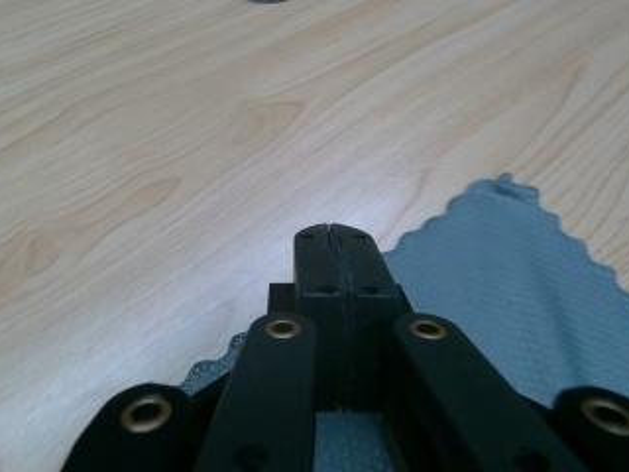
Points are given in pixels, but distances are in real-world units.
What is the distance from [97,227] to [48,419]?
0.07 meters

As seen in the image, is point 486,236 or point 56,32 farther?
point 56,32

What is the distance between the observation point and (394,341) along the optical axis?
0.252 ft

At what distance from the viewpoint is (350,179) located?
0.18 m

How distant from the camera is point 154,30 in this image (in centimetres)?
21.3

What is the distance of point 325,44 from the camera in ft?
0.72

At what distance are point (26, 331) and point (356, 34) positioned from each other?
202mm

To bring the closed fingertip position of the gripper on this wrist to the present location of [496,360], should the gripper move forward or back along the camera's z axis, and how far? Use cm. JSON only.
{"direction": "forward", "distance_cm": 2.6}

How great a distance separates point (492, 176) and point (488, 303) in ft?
0.19

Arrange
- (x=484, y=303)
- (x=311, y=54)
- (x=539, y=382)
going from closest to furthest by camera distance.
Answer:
(x=539, y=382) < (x=484, y=303) < (x=311, y=54)

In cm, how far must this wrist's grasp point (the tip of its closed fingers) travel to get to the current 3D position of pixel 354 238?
1.4

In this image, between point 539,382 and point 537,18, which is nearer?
point 539,382

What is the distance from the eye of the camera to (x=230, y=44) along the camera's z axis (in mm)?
213

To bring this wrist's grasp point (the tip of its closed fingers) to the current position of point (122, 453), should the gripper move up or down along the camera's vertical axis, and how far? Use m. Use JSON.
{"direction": "down", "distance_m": 0.020}

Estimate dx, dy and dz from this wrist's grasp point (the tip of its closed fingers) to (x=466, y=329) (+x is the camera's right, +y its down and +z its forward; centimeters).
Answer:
(5.1, 2.5, 4.0)

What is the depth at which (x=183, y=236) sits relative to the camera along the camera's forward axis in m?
0.16

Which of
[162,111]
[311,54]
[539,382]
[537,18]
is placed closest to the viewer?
[539,382]

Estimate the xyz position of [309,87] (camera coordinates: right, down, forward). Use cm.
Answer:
(-0.3, -7.1, 20.3)

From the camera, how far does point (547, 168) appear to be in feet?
0.63

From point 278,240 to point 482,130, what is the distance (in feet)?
0.36

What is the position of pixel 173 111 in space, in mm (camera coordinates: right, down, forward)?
(-64, -57, 189)

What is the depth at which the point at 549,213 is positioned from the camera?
18.0 centimetres

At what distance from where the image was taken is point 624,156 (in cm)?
19.9

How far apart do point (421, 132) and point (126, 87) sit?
0.452ft

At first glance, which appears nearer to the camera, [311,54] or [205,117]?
[205,117]

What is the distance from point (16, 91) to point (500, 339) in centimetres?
22.9

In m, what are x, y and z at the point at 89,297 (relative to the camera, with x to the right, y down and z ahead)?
(-0.080, 0.022, 0.146)
